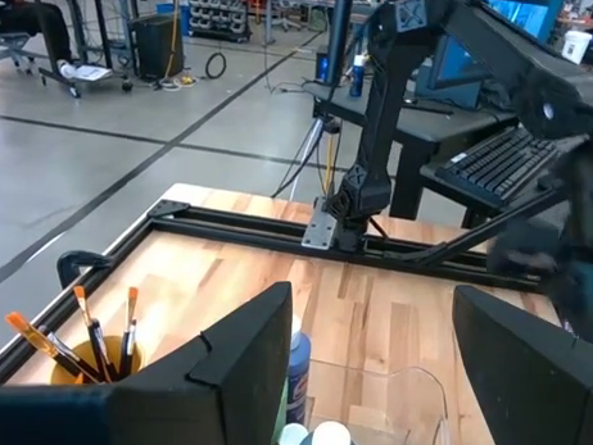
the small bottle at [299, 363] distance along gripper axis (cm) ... 22.1
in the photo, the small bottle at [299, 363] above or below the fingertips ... below
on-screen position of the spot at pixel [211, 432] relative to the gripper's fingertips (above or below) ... below
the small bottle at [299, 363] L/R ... left
